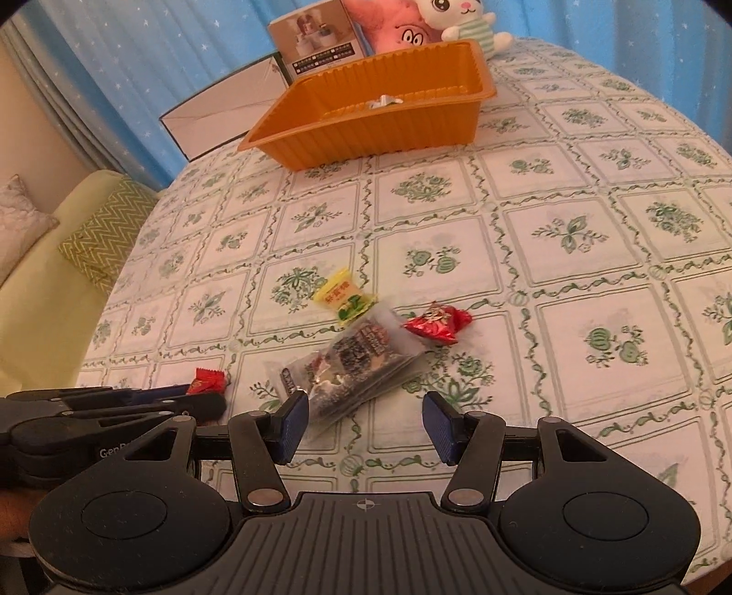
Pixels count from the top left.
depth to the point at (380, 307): 205 millimetres.
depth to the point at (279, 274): 280 millimetres.
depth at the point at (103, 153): 1050 millimetres.
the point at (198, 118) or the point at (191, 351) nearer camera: The point at (191, 351).
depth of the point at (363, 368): 177 millimetres.
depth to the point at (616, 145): 233 millimetres.
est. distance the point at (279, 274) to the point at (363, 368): 140 millimetres.
